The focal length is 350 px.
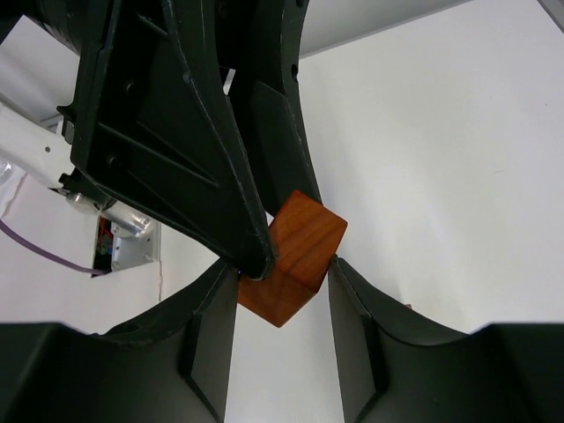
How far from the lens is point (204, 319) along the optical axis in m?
0.085

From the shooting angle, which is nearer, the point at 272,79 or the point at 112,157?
the point at 112,157

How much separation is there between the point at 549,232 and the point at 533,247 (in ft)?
0.092

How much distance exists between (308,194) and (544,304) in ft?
1.242

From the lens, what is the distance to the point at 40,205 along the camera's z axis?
679mm

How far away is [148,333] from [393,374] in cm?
4.7

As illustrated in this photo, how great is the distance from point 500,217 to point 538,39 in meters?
0.318

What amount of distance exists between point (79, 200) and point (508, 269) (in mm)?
560

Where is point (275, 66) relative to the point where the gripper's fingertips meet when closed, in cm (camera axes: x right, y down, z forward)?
(-0.3, -9.0, 0.9)

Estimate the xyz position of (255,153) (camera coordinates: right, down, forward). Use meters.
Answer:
(-0.017, -0.031, 0.172)

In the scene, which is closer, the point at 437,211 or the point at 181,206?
the point at 181,206

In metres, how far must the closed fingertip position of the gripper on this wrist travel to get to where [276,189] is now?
0.041

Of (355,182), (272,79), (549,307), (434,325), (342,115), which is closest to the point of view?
(434,325)

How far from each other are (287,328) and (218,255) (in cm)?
35.6

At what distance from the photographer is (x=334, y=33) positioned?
73.7cm

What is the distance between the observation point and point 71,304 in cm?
56.1

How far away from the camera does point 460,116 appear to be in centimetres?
51.8

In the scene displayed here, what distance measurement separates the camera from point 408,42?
60.6 centimetres

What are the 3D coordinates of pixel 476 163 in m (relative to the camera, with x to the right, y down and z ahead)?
(0.263, -0.073, 0.481)

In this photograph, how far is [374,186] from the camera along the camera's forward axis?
1.672 feet

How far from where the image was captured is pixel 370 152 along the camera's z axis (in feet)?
1.755

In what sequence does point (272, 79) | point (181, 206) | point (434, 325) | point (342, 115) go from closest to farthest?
1. point (434, 325)
2. point (181, 206)
3. point (272, 79)
4. point (342, 115)

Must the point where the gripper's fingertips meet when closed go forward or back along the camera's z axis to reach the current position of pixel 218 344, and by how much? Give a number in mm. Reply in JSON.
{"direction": "back", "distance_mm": 45}

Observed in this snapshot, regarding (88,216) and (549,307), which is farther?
(88,216)

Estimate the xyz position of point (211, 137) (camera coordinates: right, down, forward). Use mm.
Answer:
(-26, -27, 119)

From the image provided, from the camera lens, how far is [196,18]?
10.7cm

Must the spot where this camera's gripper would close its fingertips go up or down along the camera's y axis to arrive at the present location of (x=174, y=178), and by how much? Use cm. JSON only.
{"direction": "up", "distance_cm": 3.6}
